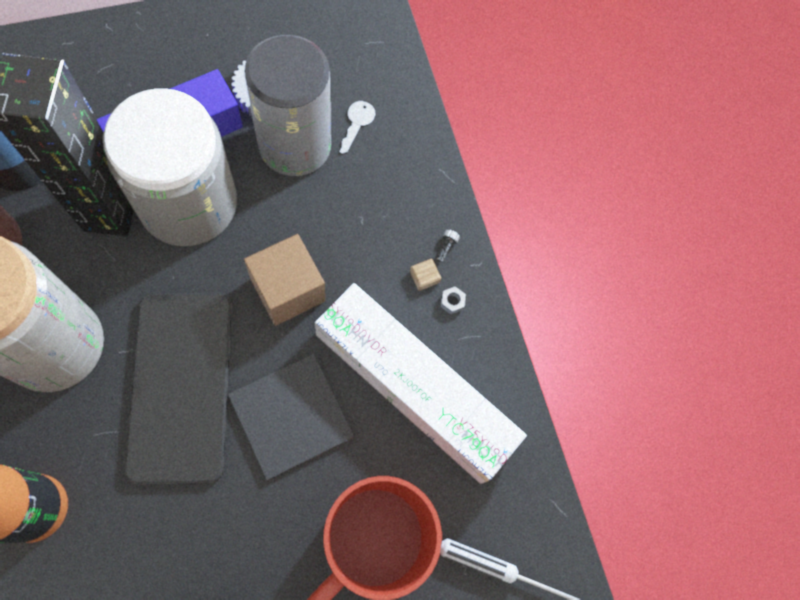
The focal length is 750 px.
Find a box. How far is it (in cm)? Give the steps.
Location: (61, 141)
Endpoints: (29, 165), (99, 125)
Size in pixels = √((99 - 29)² + (165 - 125)²) = 81 px
Physical size ≈ 5.6 cm
Distance from the camera = focal length × physical size / size in pixels = 750 × 5.6 / 81 = 51.9 cm
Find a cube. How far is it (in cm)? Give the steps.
Location: (286, 279)
Endpoints: (270, 247), (302, 311)
Size in pixels = √((302 - 270)² + (311 - 247)²) = 72 px
Physical size ≈ 6.1 cm
Distance from the camera = focal length × physical size / size in pixels = 750 × 6.1 / 72 = 63.5 cm
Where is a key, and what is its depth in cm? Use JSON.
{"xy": [358, 121], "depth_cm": 70.3}
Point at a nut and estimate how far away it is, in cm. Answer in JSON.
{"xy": [456, 294], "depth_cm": 65.5}
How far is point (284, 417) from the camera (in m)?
0.610
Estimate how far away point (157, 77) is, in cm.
70.4
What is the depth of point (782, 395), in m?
1.429
